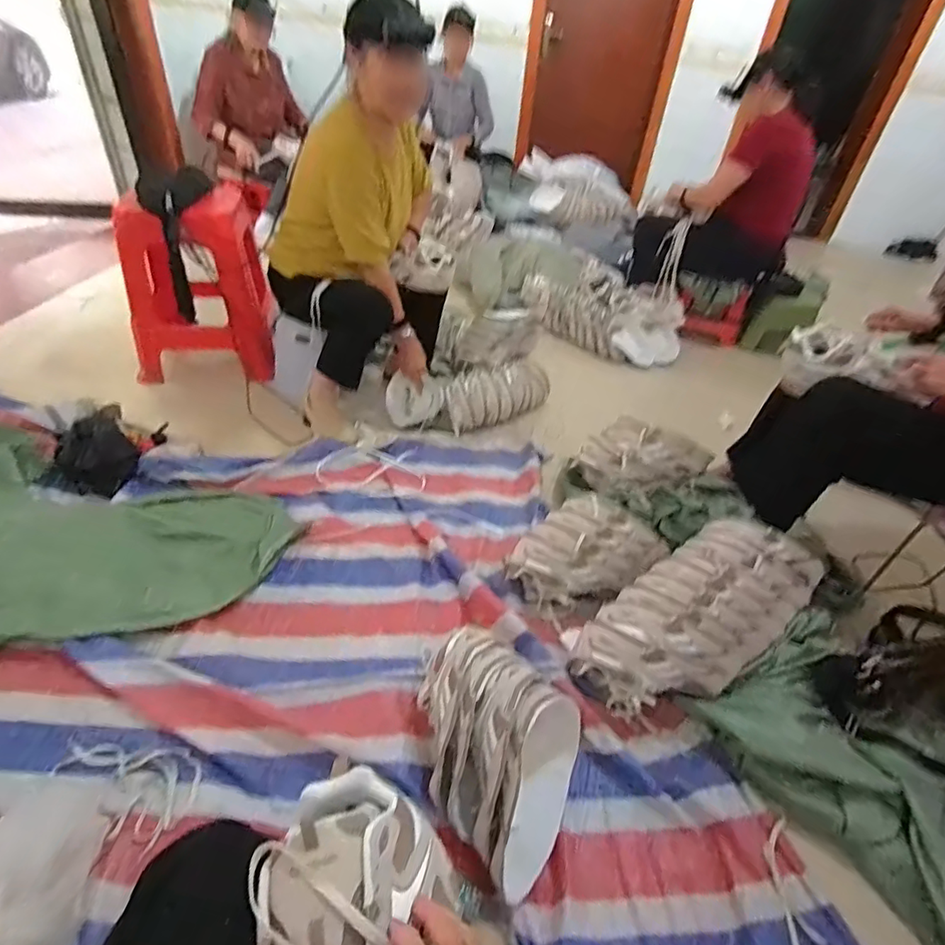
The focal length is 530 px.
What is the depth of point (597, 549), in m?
1.021
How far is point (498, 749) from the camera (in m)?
0.716
